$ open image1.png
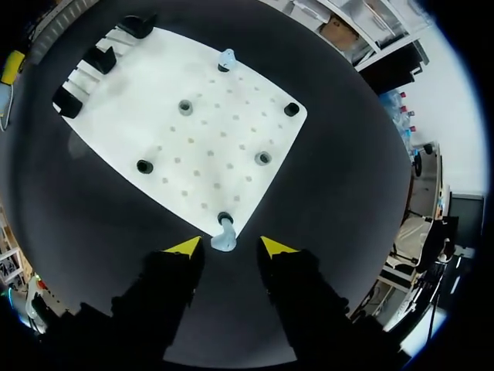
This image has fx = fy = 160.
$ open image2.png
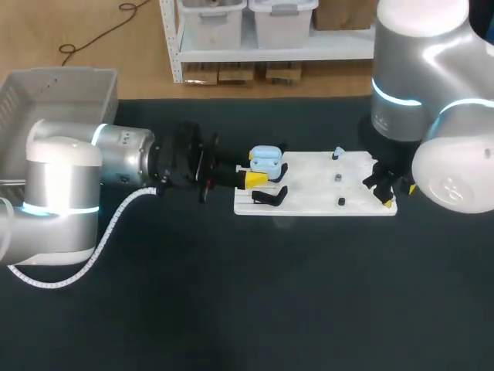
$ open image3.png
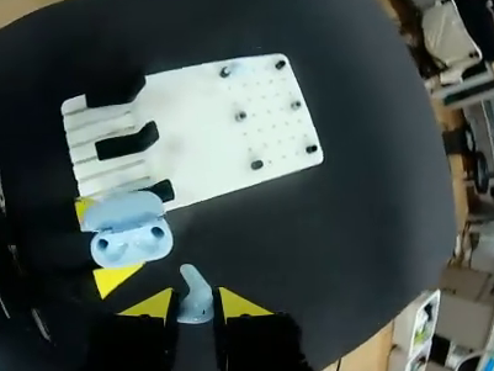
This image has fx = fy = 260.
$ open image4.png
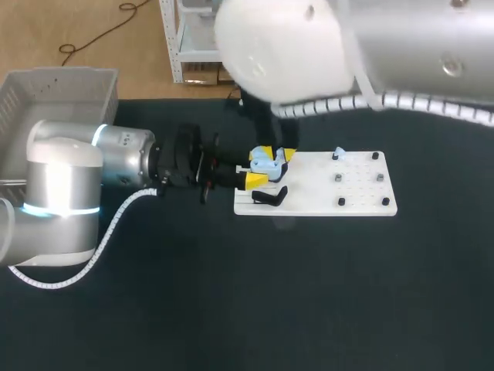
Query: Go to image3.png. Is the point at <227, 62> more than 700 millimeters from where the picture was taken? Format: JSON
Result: {"result": false}
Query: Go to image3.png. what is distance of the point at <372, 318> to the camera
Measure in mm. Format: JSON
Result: {"result_mm": 367}
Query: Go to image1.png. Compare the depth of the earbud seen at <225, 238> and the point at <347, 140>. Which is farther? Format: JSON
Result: {"result": "point at <347, 140>"}
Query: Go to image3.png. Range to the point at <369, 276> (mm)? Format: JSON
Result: {"result_mm": 364}
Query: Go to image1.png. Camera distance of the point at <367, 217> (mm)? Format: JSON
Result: {"result_mm": 187}
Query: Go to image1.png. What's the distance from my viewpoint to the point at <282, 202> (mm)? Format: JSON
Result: {"result_mm": 154}
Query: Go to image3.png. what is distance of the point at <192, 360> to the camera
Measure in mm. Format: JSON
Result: {"result_mm": 268}
